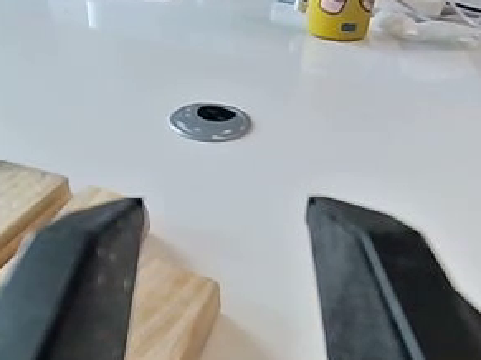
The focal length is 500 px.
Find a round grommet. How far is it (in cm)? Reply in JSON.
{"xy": [197, 121], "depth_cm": 34.8}
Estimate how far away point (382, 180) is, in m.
0.297
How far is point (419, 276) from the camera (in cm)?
6.7
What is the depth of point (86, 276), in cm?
7.0
